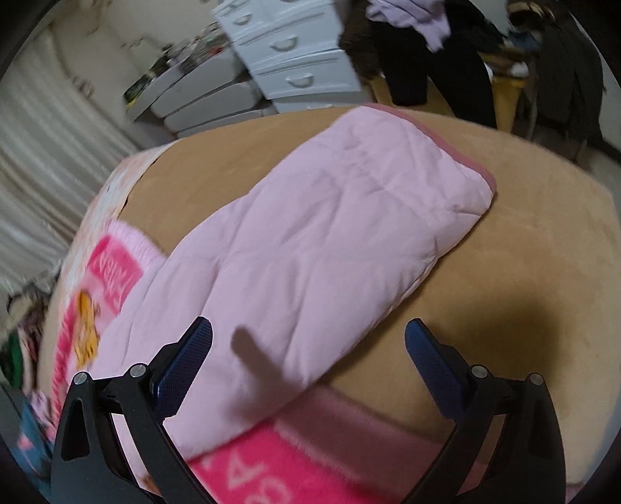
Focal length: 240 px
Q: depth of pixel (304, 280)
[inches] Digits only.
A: 5.2
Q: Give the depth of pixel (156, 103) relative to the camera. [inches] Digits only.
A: 50.8
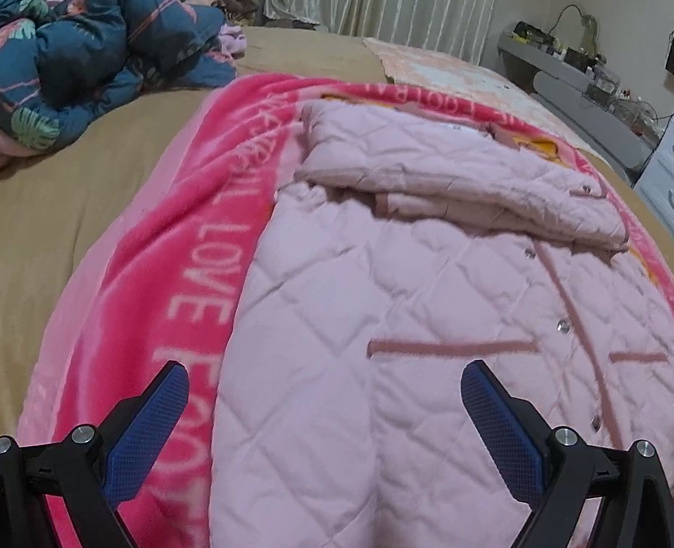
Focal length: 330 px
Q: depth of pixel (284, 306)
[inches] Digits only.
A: 8.7
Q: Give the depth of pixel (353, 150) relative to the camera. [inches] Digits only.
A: 13.4
